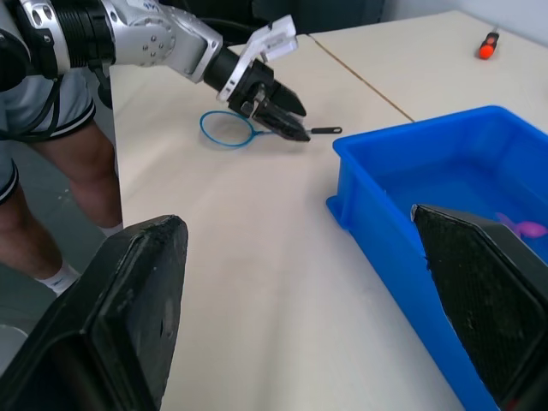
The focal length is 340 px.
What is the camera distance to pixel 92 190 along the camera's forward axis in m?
0.830

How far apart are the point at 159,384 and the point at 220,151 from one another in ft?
1.278

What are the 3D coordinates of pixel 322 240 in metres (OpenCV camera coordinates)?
(0.048, 0.038, 0.340)

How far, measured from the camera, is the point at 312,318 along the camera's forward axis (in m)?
0.283

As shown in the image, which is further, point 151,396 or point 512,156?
point 512,156

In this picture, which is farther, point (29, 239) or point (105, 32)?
point (29, 239)

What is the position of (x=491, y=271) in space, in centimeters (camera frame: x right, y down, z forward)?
(4.3, 1.4, 6.6)

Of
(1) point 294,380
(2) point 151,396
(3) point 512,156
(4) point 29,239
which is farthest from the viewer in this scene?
(4) point 29,239

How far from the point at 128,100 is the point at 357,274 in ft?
1.540

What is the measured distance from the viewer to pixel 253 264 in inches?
12.67

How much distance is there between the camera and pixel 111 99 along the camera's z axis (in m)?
0.589

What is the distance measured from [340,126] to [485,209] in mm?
218

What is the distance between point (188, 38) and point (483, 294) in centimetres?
36.2

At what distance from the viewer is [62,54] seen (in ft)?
0.971

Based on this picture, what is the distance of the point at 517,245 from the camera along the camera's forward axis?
0.066 metres

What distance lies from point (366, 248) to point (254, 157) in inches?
7.57

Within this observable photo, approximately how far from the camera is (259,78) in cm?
37.8

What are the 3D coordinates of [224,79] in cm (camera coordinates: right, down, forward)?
(-5.6, -13.8, 37.5)

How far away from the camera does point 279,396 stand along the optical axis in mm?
240

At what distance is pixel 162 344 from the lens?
0.229ft

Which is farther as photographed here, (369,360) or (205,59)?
(205,59)

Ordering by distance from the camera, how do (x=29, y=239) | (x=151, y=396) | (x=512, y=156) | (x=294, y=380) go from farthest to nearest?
(x=29, y=239), (x=512, y=156), (x=294, y=380), (x=151, y=396)

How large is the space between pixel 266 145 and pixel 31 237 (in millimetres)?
669
